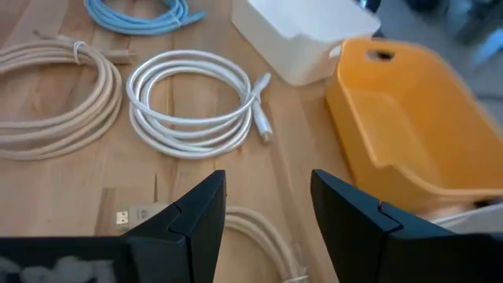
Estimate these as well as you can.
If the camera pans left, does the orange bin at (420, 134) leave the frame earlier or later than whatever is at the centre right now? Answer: earlier
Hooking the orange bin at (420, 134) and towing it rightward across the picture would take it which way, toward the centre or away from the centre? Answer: away from the centre
